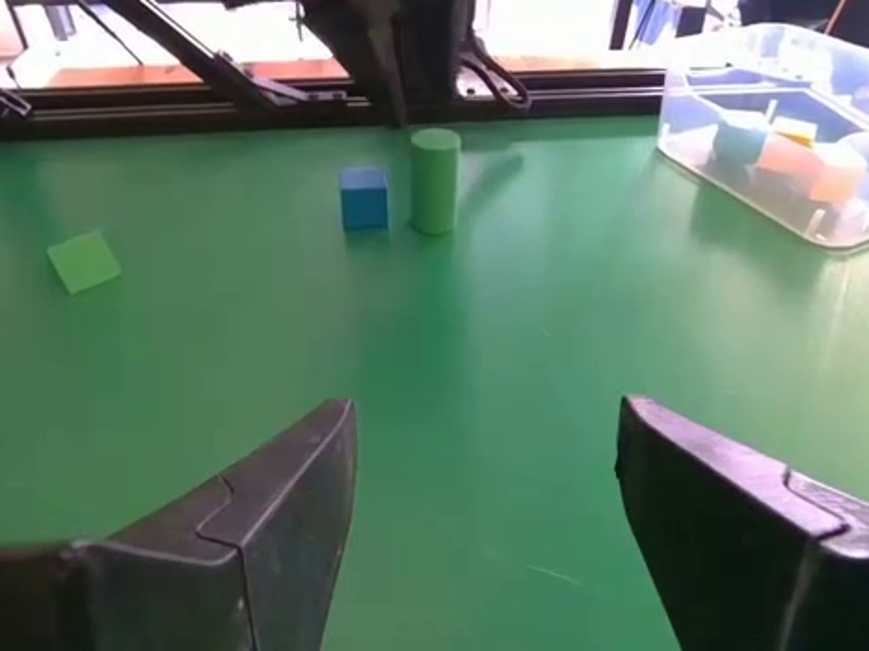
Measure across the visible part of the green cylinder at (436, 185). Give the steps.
Real size ~ 6.7 cm
Endpoints: (436, 129), (436, 235)
Apparent size = 235 - 129 = 106 px
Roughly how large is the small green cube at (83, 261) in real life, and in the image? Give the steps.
Real size ~ 2.9 cm
Endpoints: (74, 239), (94, 285)
Apparent size = sqrt((94 - 74)**2 + (285 - 239)**2) = 50 px
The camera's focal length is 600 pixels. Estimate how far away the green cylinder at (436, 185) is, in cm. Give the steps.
Depth = focal length * real size / apparent size = 600 * 6.7 / 106 = 37.9 cm
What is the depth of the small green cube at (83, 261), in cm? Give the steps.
Depth = focal length * real size / apparent size = 600 * 2.9 / 50 = 34.8 cm
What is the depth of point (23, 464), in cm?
25.9
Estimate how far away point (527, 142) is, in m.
0.510
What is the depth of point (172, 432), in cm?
27.3
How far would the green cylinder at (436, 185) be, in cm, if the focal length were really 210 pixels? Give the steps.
Depth = focal length * real size / apparent size = 210 * 6.7 / 106 = 13.3 cm
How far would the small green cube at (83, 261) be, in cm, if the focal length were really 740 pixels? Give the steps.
Depth = focal length * real size / apparent size = 740 * 2.9 / 50 = 42.9 cm
